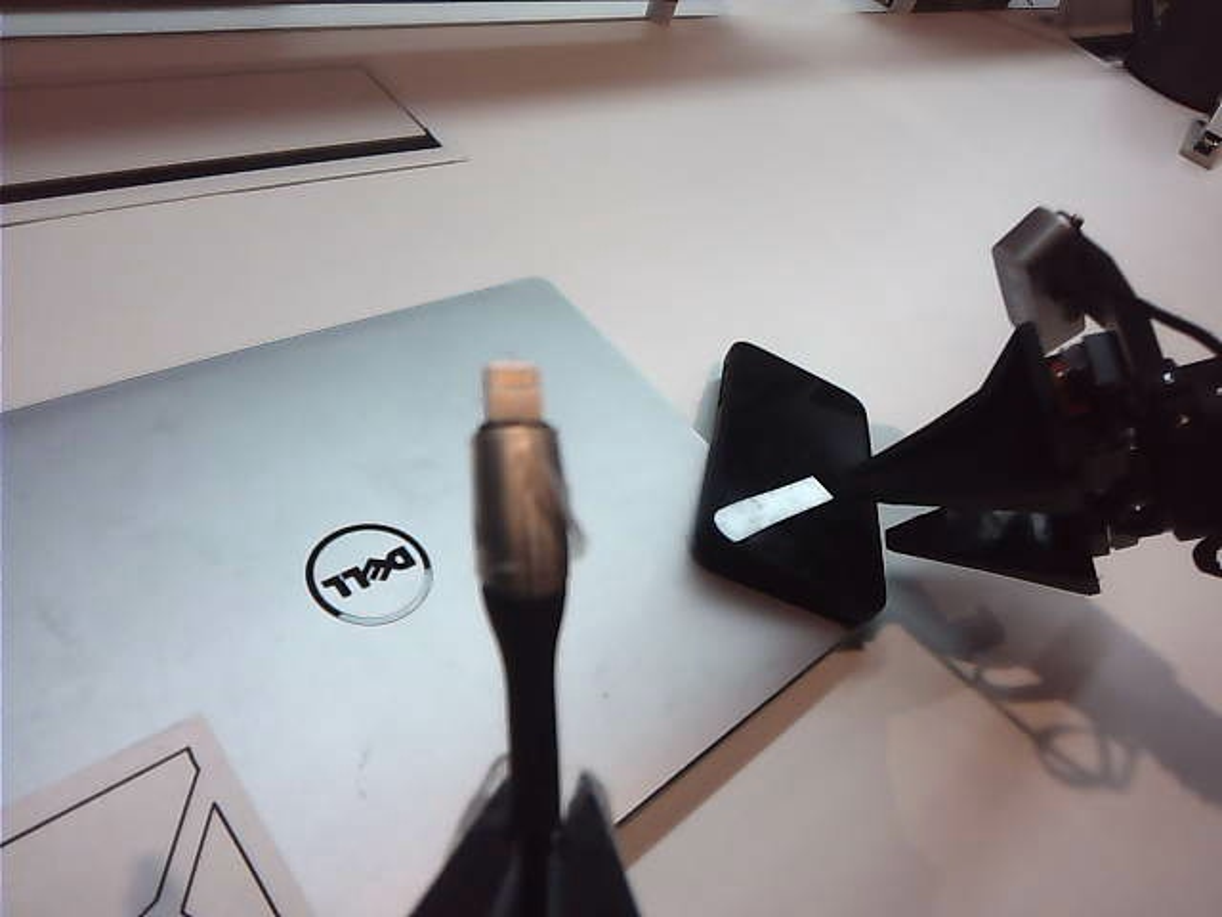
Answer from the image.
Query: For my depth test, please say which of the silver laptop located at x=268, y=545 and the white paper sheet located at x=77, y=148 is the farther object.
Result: The white paper sheet.
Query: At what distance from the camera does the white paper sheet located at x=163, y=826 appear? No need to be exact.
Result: It's 22 centimeters away.
